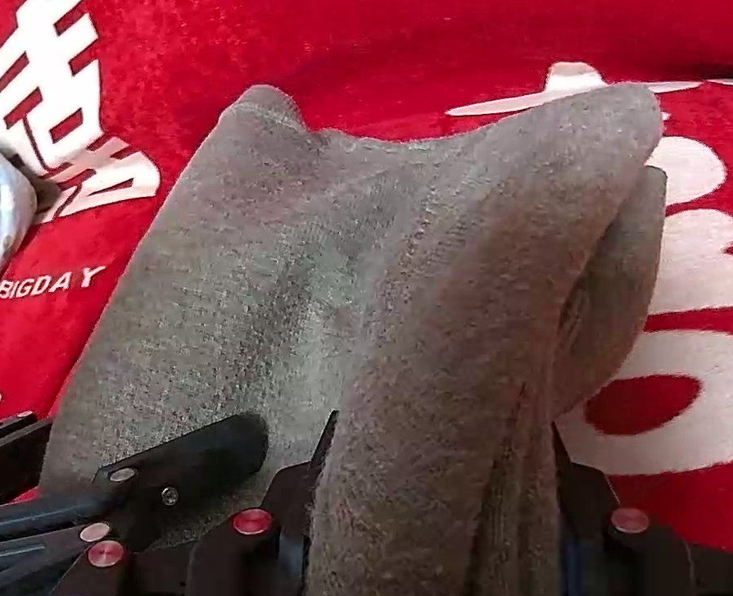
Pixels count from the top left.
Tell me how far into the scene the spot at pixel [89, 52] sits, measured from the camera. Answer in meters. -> 0.43m.
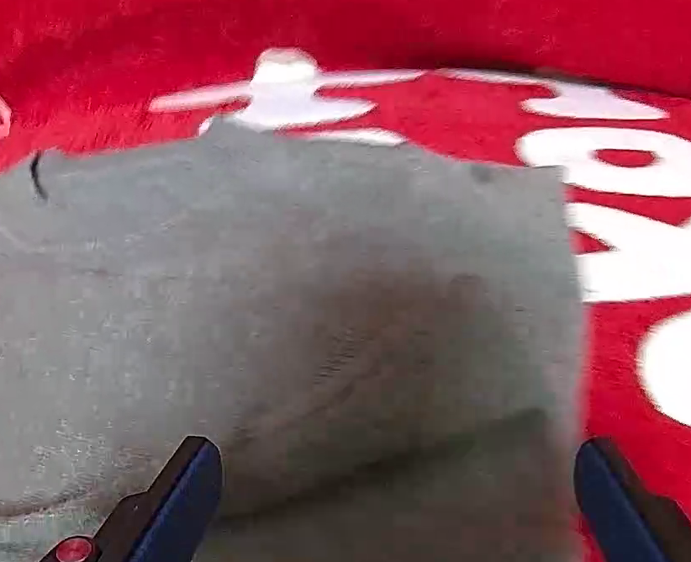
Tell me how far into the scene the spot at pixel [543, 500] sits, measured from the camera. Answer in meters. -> 0.14m.
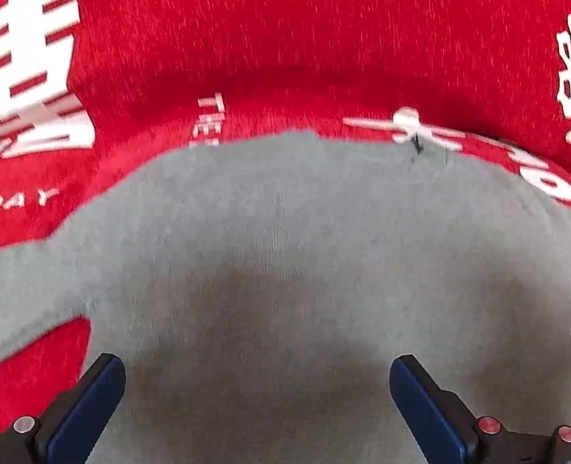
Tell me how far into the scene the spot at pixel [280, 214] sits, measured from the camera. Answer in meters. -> 0.23m.
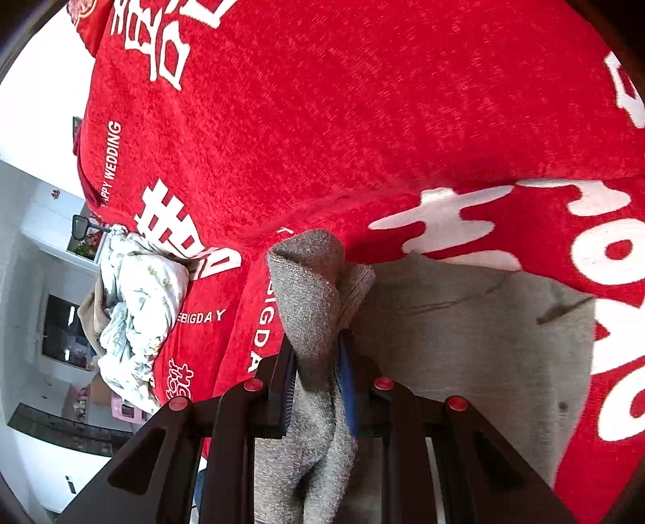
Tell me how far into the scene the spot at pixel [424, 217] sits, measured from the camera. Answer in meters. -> 0.26m.
